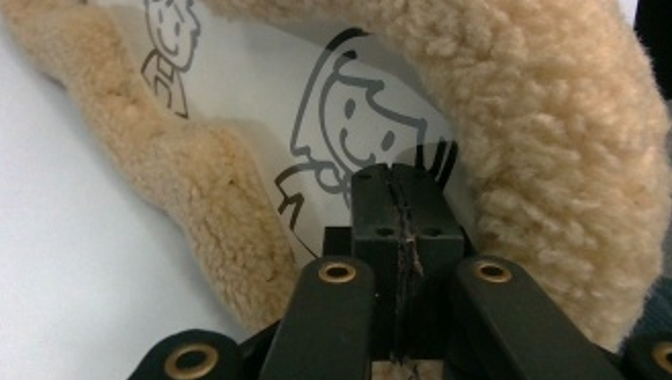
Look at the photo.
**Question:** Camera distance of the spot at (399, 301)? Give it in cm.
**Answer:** 8.4 cm

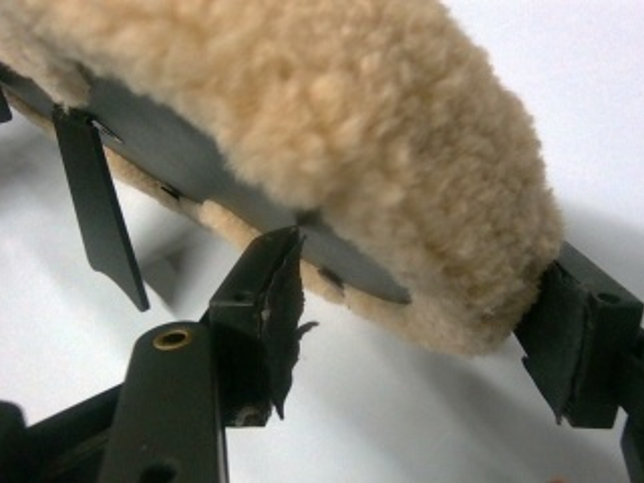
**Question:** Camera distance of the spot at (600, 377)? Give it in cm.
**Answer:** 6.8 cm

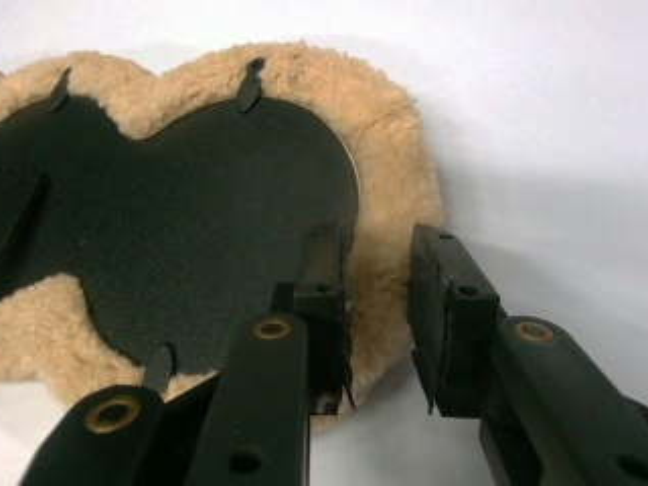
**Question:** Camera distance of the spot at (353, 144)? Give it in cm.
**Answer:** 13.5 cm

